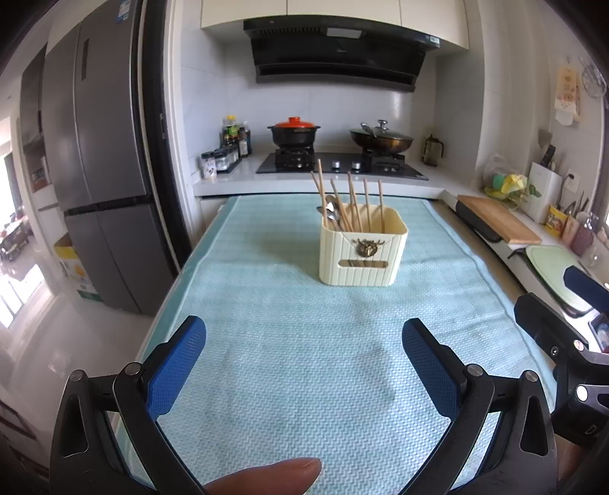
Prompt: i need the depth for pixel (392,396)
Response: About 0.270 metres

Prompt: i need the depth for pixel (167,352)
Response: About 0.076 metres

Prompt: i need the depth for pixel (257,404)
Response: About 0.270 metres

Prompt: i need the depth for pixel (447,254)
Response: About 0.558 metres

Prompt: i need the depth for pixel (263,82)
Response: About 1.082 metres

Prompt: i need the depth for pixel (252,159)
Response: About 1.160 metres

